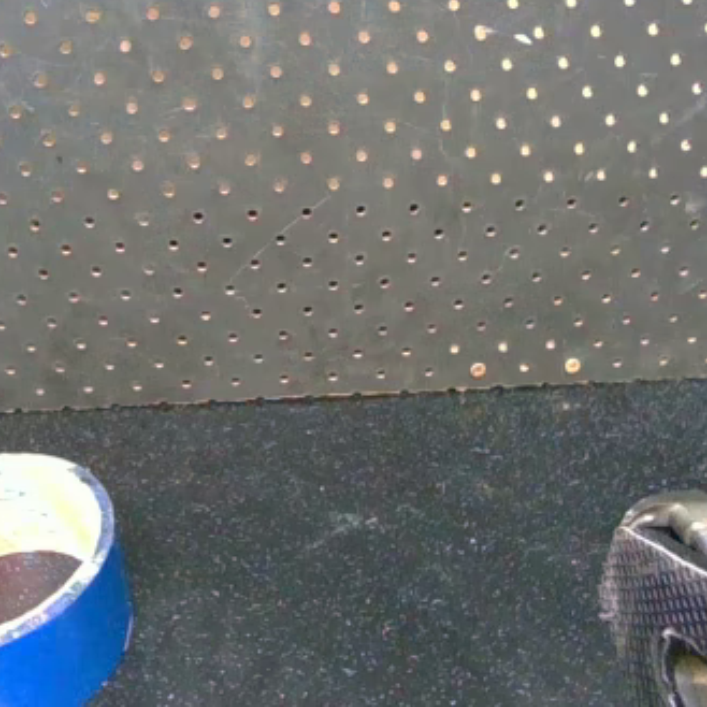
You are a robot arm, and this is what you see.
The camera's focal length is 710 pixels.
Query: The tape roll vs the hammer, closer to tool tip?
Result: The tape roll — that one's closer.
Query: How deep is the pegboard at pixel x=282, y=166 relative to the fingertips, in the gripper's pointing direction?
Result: 24.1 centimetres or so.
